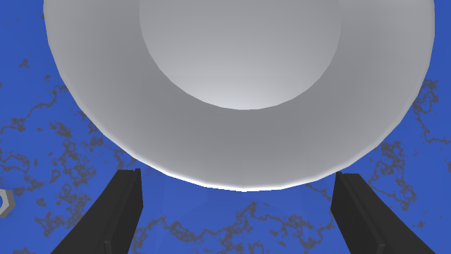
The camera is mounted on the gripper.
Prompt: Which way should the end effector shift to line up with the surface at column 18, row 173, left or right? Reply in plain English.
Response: In the photo, the surface at column 18, row 173 is found to the left of the gripper.

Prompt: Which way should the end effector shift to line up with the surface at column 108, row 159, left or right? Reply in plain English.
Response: In the photo, the surface at column 108, row 159 is found to the left of the gripper.

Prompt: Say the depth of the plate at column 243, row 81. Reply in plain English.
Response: Along the camera's viewing axis, the plate at column 243, row 81 is 19.1 cm out.

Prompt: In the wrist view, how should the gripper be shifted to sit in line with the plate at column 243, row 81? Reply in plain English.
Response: Aiming the tool tip at the plate at column 243, row 81 without moving forward requires 0.6 cm to the right and 1.5 cm up.

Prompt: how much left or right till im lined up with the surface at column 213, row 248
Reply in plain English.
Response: The side-to-side move that centers the gripper on the surface at column 213, row 248 is 0.9 cm to the left.

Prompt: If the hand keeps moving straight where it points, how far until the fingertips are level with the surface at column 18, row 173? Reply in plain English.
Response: Ignoring sideways offset, the surface at column 18, row 173 is ahead of the fingertips along the gripper's axis by 5.0 cm.

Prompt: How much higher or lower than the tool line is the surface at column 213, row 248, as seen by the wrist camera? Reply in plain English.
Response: Relative to where the jaws point in the wrist view, the surface at column 213, row 248 is 5.5 cm down.

